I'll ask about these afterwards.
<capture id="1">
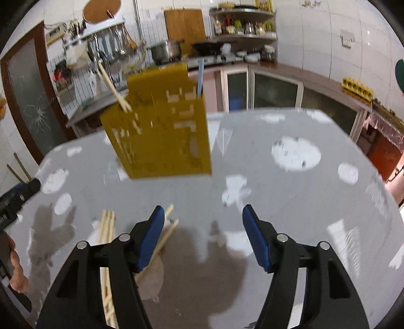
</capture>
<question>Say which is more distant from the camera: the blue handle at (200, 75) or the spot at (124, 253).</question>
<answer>blue handle at (200, 75)</answer>
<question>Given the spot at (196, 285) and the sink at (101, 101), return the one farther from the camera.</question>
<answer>sink at (101, 101)</answer>
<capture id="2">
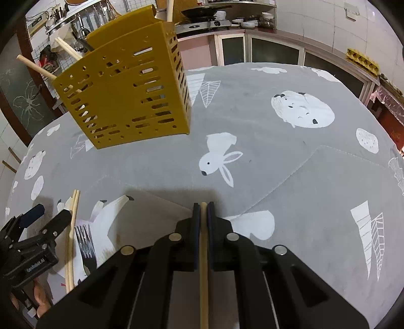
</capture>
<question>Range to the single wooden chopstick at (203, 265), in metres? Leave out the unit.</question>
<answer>0.099</answer>
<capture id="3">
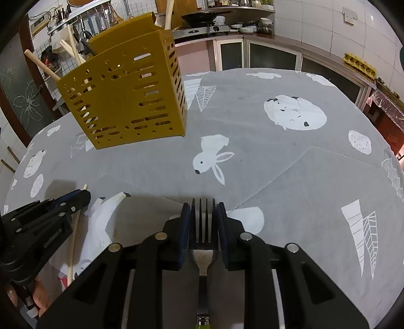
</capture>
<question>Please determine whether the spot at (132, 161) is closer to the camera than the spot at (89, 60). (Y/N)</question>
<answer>N</answer>
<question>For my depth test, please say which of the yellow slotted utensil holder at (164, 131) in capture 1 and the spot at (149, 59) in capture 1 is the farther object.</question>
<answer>spot at (149, 59) in capture 1</answer>
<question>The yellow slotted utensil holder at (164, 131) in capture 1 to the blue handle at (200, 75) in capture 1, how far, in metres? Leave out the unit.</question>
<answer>0.106</answer>
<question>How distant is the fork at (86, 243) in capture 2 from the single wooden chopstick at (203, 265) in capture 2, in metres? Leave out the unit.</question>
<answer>0.124</answer>
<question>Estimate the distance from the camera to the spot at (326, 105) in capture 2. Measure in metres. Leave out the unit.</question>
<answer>0.185</answer>
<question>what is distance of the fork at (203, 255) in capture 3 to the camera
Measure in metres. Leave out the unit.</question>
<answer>0.104</answer>
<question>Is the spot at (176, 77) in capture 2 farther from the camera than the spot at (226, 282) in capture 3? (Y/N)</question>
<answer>Y</answer>
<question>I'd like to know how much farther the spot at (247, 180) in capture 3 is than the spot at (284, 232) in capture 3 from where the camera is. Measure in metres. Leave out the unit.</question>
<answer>0.035</answer>
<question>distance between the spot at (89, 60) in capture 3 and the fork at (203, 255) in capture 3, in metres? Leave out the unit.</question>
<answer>0.215</answer>
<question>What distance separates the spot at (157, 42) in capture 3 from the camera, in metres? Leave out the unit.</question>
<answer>0.104</answer>
